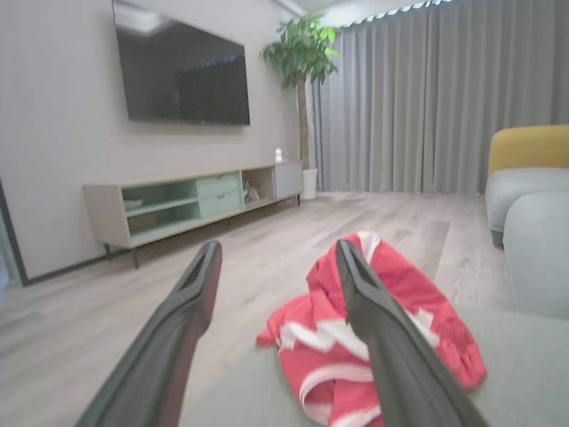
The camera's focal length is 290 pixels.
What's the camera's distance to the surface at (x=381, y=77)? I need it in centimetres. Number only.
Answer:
347
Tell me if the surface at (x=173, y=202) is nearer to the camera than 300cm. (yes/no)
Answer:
yes
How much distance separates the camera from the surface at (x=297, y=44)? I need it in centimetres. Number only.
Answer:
294
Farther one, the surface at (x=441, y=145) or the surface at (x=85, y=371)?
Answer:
surface at (x=441, y=145)
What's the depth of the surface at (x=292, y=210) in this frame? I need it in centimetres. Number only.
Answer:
294
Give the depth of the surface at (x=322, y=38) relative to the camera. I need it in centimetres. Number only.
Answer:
307
